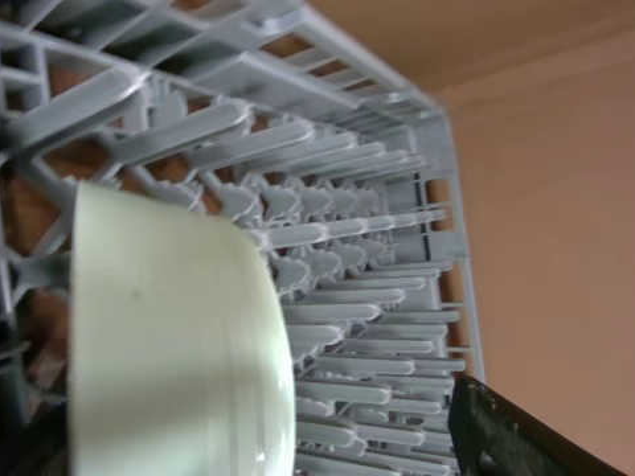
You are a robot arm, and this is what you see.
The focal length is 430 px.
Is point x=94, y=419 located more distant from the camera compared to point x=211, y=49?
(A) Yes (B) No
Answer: (B)
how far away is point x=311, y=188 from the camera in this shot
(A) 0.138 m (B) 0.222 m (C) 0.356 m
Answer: (C)
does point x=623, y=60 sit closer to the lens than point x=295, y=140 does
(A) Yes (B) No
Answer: (B)
